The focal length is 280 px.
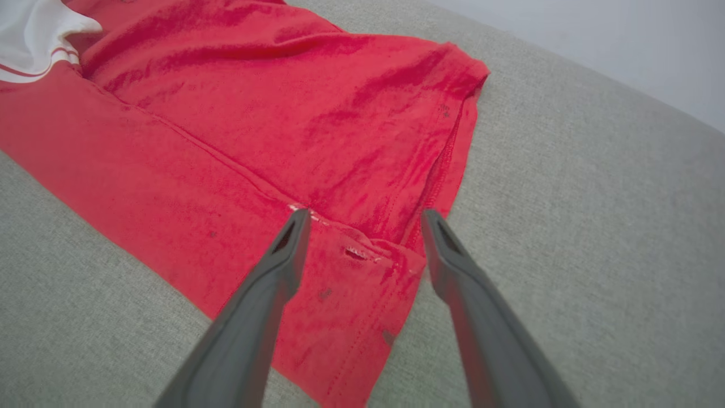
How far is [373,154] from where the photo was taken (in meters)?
0.187

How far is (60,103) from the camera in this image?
18.5cm

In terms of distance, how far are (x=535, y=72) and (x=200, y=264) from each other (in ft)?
1.035

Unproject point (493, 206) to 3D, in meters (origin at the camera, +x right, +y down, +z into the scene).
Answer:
(0.088, 0.004, 0.184)

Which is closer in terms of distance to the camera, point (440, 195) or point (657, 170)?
point (440, 195)

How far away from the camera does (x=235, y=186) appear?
0.572ft

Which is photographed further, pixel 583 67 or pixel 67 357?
pixel 583 67

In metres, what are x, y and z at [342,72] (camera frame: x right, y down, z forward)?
(-0.014, -0.098, 0.212)

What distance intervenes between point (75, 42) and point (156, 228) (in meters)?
0.189

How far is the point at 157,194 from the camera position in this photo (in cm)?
16.9

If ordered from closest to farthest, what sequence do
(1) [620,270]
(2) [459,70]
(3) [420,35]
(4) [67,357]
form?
(4) [67,357]
(1) [620,270]
(2) [459,70]
(3) [420,35]

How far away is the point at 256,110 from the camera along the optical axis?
19.9 centimetres

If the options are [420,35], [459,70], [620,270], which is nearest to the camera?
[620,270]

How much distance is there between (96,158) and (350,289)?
0.187 meters

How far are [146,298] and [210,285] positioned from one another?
0.126ft

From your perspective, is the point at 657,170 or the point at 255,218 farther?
the point at 657,170

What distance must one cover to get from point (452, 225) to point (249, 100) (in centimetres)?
16.8

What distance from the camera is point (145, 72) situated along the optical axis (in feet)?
0.681

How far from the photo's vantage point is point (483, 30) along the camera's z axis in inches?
11.18

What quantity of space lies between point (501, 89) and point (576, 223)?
0.126m

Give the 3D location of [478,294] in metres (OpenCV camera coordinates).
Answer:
(0.031, 0.024, 0.072)

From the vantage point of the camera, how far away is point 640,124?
0.785 feet

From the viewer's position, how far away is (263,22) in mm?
231
